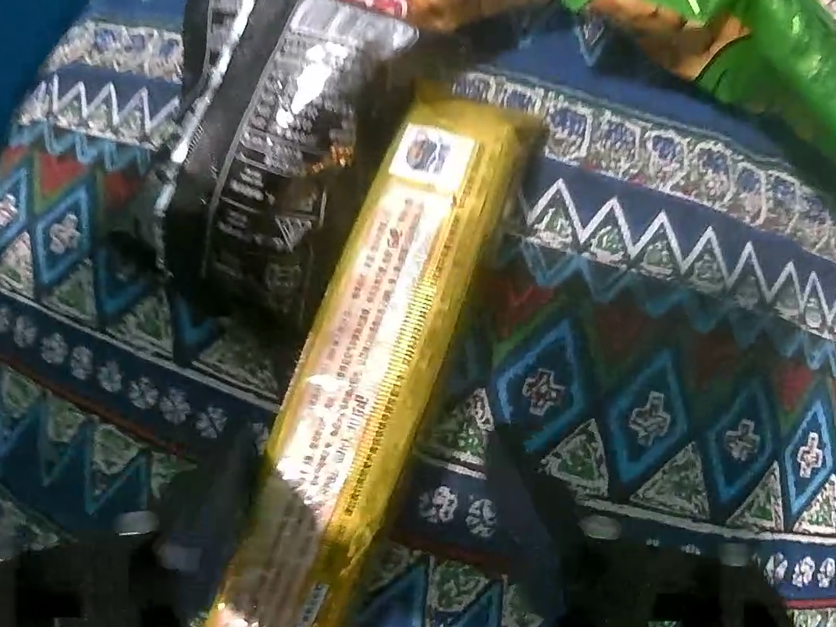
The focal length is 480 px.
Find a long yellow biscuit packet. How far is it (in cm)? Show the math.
Location: (338, 449)
Opposite edges: (282, 403), (409, 452)
Size in pixels = sqrt((409 - 282)**2 + (452 - 403)**2) = 136 px
Real size ~ 3.1 cm
Distance from the camera = focal length * real size / size in pixels = 480 * 3.1 / 136 = 10.9 cm
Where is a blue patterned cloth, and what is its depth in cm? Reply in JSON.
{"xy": [724, 354], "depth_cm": 12.3}
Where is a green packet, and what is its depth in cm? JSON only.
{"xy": [711, 44], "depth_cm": 10.6}
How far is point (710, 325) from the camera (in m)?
0.126
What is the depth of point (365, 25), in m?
0.101
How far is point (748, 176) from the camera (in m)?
0.127
